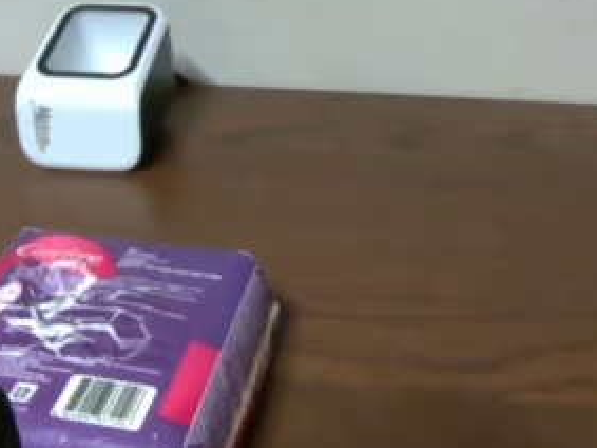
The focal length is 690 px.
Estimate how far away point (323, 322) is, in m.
0.353
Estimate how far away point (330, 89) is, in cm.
59.7
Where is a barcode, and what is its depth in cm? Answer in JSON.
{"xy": [100, 400], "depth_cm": 23.4}
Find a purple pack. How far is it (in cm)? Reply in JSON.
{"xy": [114, 330], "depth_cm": 26.2}
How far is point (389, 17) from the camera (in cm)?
55.8
